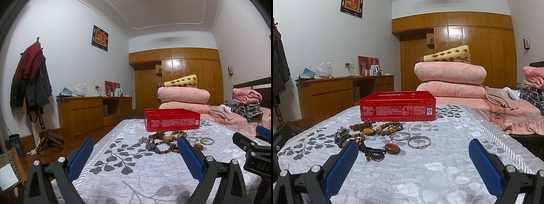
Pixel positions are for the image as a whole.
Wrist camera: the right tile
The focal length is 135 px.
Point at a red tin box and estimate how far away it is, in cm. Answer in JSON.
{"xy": [399, 106], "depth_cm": 40.1}
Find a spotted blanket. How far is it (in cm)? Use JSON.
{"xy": [448, 54], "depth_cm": 112.7}
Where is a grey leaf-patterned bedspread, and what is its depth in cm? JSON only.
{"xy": [435, 189], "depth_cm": 13.9}
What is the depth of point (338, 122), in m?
0.384
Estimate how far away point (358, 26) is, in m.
2.383
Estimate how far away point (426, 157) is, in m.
0.220
